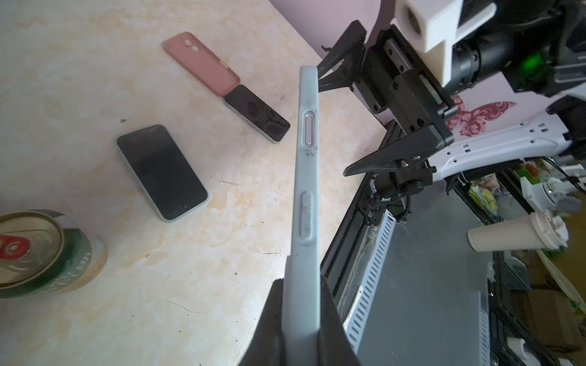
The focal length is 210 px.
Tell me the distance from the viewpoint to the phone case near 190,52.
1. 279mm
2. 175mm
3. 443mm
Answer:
3.
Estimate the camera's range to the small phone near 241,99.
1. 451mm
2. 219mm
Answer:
1.
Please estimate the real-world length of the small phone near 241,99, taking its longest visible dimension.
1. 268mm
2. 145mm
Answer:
2.
